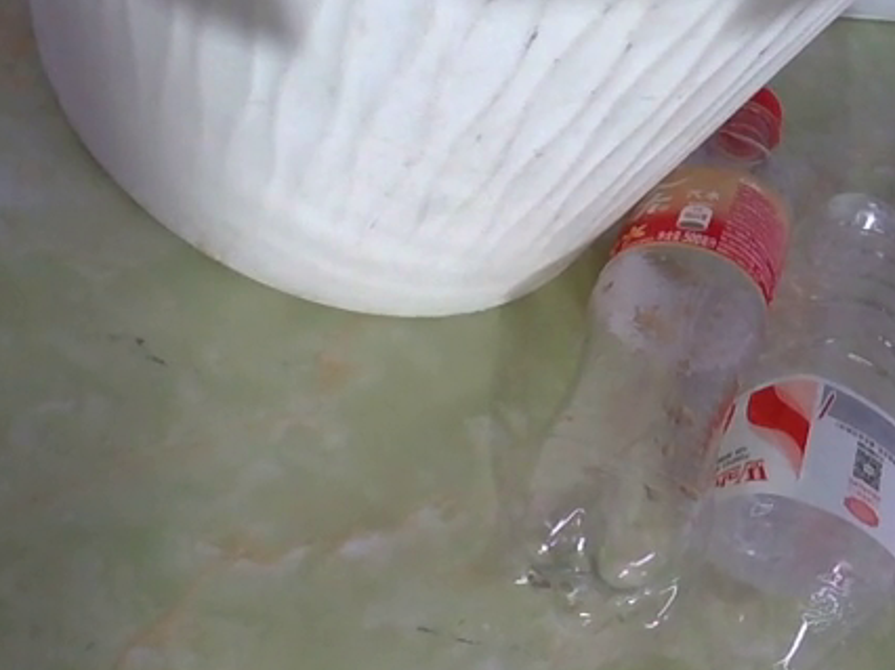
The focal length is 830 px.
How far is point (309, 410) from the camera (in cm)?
25.7
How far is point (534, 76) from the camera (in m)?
0.17
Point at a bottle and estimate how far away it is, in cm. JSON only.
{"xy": [612, 521], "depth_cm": 22.9}
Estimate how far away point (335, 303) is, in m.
0.27
